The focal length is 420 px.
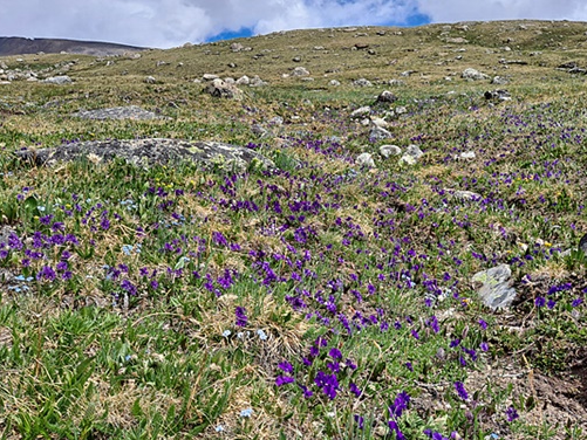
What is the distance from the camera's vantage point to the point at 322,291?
18.7 feet

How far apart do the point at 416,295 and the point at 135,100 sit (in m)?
22.9

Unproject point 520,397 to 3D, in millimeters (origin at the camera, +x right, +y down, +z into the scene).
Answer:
(2230, 1740, 3960)

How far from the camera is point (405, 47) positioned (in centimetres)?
7855

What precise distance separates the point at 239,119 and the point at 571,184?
50.9 feet

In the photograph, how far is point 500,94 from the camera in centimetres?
2446

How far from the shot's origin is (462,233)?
8.63 metres

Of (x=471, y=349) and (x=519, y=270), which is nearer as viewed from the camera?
(x=471, y=349)

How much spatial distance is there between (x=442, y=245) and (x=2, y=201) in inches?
283

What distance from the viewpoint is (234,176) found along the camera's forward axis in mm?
8784

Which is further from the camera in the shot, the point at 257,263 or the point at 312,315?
the point at 257,263

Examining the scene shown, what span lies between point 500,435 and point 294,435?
194 cm

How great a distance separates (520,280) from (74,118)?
1873 cm

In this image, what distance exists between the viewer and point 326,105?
30087 mm

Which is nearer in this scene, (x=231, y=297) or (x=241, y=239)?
(x=231, y=297)

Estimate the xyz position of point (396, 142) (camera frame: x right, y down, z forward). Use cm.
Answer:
(438, -329, 1749)

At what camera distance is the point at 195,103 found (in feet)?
80.6

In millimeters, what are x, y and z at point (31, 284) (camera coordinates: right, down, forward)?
(-2625, 654, 4300)

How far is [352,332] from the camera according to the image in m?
4.53

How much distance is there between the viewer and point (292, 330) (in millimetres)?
4360

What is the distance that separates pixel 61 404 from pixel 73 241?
8.54 ft
